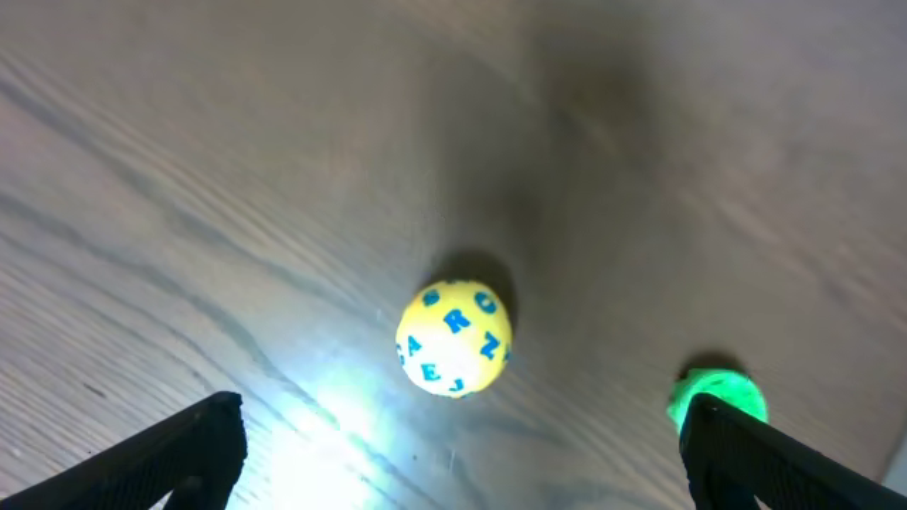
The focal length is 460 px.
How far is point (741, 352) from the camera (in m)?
0.311
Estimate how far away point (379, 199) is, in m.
0.304
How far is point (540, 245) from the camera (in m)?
0.308
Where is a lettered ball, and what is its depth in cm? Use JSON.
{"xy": [455, 333], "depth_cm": 23.8}
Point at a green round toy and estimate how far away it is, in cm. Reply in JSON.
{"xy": [729, 384], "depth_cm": 28.4}
